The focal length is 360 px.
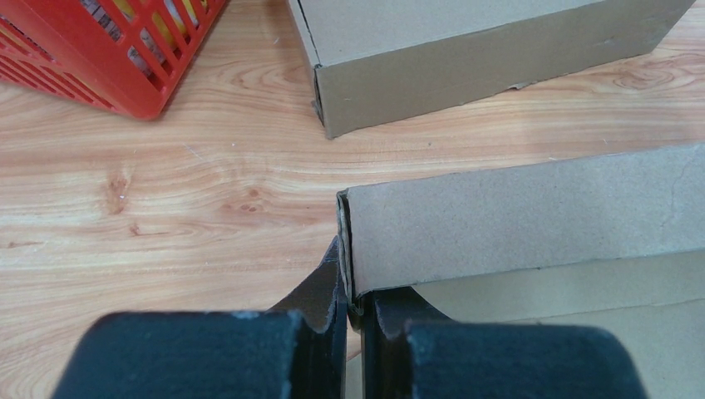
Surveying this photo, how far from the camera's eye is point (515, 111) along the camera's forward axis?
0.840 ft

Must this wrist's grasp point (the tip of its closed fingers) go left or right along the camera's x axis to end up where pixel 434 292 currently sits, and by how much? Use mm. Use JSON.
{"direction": "right", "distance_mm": 44}

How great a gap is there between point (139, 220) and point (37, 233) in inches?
2.53

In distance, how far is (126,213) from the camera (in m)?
0.231

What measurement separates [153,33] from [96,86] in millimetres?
45

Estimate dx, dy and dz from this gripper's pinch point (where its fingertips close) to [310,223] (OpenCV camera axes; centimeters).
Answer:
(-2.9, -0.5, 7.9)

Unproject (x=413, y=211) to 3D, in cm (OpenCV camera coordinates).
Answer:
(1.4, 0.2, 9.0)

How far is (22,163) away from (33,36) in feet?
0.419

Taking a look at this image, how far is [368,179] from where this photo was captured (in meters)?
0.239

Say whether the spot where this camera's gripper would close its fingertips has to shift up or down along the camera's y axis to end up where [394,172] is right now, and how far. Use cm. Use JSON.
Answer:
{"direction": "up", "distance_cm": 3.8}

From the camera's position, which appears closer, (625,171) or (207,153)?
(625,171)

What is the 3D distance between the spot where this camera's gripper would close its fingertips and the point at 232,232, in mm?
110

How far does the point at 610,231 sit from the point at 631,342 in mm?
167

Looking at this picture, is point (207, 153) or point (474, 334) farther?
point (207, 153)

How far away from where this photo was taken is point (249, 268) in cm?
21.8

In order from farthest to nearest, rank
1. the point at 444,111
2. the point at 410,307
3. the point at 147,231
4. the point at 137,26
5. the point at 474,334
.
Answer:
the point at 444,111 → the point at 147,231 → the point at 137,26 → the point at 410,307 → the point at 474,334

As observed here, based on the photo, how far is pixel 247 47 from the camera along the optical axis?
10.94 inches

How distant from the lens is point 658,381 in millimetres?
194

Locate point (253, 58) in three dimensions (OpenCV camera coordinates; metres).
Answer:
(-0.081, -0.111, 0.274)

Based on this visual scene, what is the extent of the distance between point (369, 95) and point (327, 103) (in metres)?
0.027

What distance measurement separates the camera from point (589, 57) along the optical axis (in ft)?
0.840

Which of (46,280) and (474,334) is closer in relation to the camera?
(474,334)

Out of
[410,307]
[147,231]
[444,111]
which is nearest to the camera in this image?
[410,307]

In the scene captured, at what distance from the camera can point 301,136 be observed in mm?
250

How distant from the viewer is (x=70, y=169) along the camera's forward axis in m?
0.242

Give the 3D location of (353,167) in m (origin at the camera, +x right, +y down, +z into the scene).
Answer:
(-0.004, -0.024, 0.242)

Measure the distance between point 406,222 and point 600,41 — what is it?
0.248 meters
